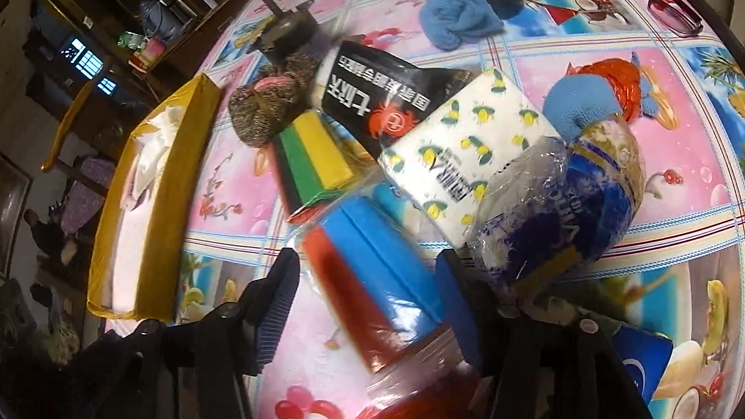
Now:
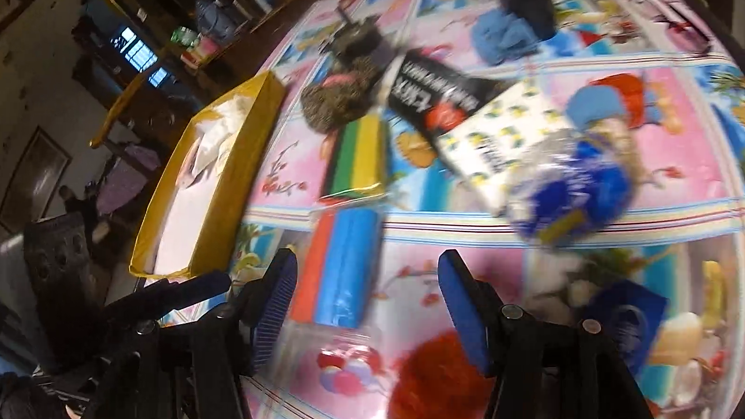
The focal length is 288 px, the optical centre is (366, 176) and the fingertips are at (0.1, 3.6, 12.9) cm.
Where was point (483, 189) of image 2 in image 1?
[440, 223]
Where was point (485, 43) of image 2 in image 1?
[438, 24]
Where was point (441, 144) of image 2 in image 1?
[384, 162]
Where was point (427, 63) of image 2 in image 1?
[364, 56]
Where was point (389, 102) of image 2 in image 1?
[324, 105]
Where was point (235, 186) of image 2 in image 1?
[172, 210]
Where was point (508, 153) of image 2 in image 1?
[472, 172]
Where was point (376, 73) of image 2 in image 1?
[314, 69]
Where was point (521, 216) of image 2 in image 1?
[493, 263]
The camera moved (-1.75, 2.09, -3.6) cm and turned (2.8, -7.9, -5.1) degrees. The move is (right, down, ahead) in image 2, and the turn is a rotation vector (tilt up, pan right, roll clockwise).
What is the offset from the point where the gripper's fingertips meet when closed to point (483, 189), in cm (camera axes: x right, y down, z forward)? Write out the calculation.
Same point in image 1: (440, 223)
Lens distortion: small
Corrected for the turn = (440, 223) rotated by (-2.8, 7.9, 5.1) degrees = (480, 249)
Parallax in y = 249 - 189 = 60 px
Pixels from centre = 249 - 176 = 73 px
Depth = (focal length · move down - pixels from centre · move ahead) / parallax = (288 · 2.09 - 73 · (-3.6)) / 60 = (601.92 - (-262.8)) / 60 = 864.72 / 60 = 14.4 cm
Right of the camera ≈ 6.2 cm
Down from the camera ≈ 0.7 cm
Offset = (right, down, depth) - fingertips = (6.2, 0.7, 14.4) - (0.1, 3.6, 12.9) = (6.1, -2.9, 1.5) cm
Would closing now pinch that exact spot? no
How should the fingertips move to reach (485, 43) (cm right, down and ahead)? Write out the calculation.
Same point in image 1: (438, 24)
Lens distortion: too large to triangulate
Estimated depth ≈ 21.9 cm
Right of the camera ≈ 10.5 cm
Down from the camera ≈ -11.8 cm
Offset = (right, down, depth) - fingertips = (10.5, -11.8, 21.9) - (0.1, 3.6, 12.9) = (10.4, -15.4, 9.0) cm
Would closing now pinch that exact spot? no
